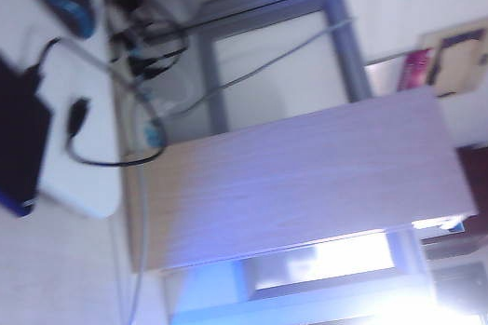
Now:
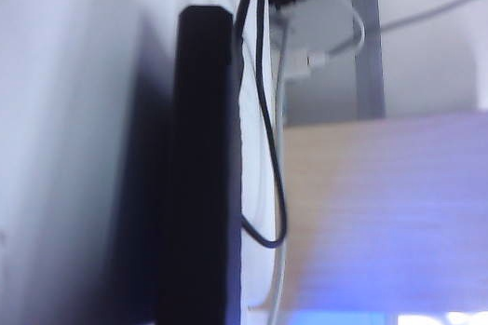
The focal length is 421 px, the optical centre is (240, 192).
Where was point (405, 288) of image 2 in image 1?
[231, 238]
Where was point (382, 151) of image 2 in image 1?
[210, 153]
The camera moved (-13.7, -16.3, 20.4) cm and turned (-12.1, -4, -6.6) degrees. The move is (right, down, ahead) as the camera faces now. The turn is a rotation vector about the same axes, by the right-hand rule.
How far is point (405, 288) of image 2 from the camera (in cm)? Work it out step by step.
Match in image 1: (231, 238)
Lens distortion: small
Without the rotation = (231, 238) rotated by (12.1, 4, 6.6) degrees = (260, 149)
Shift in x = 260 - 405 = -145 px
Pixels from centre = 260 - 240 = 20 px
Depth = (focal length * move right - pixels from centre * move ahead) / shift = (421 * (-13.7) - 20 * 20.4) / (-145) = (-5767.7 - 408) / (-145) = -6175.7 / (-145) = 42.6 cm
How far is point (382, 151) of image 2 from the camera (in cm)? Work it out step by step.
Match in image 1: (210, 153)
Lens distortion: small
Without the rotation = (210, 153) rotated by (12.1, 4, 6.6) degrees = (249, 59)
Shift in x = 249 - 382 = -133 px
Pixels from centre = 249 - 240 = 9 px
Depth = (focal length * move right - pixels from centre * move ahead) / shift = (421 * (-13.7) - 9 * 20.4) / (-133) = (-5767.7 - 183.6) / (-133) = -5951.3 / (-133) = 44.7 cm
